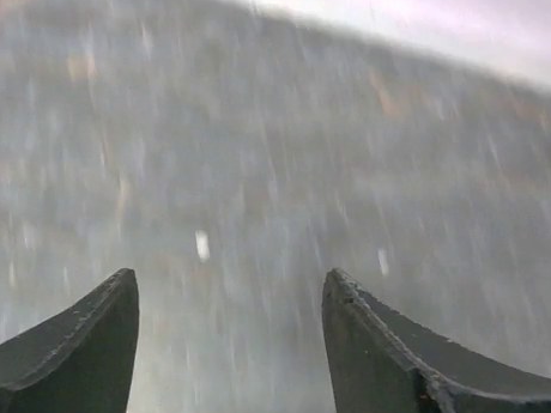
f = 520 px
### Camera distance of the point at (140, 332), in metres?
Approximately 0.275m

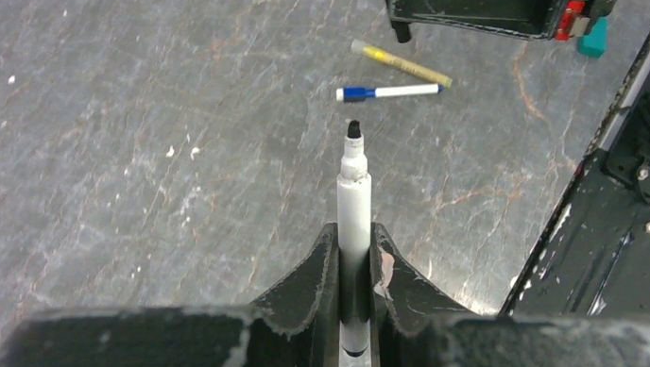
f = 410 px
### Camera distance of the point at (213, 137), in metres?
Approximately 0.431m

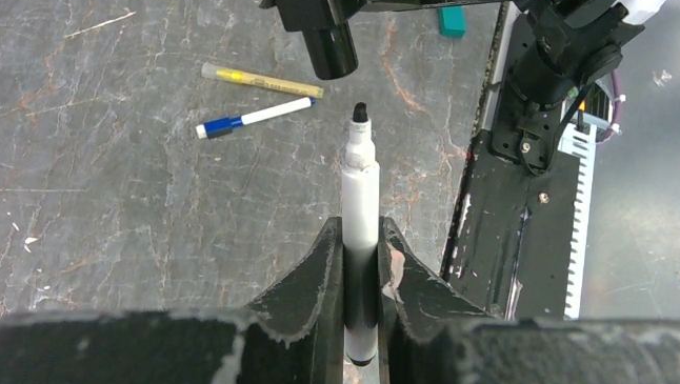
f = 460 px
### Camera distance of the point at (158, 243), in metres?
Approximately 0.389m

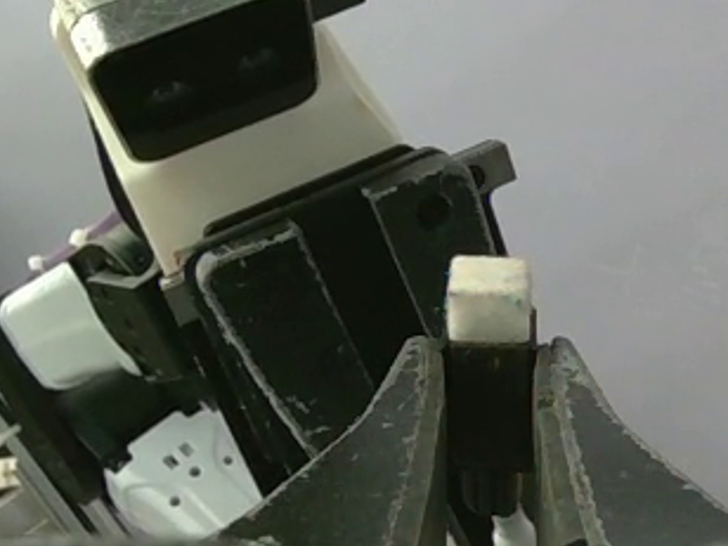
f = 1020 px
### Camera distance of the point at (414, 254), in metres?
Approximately 0.206m

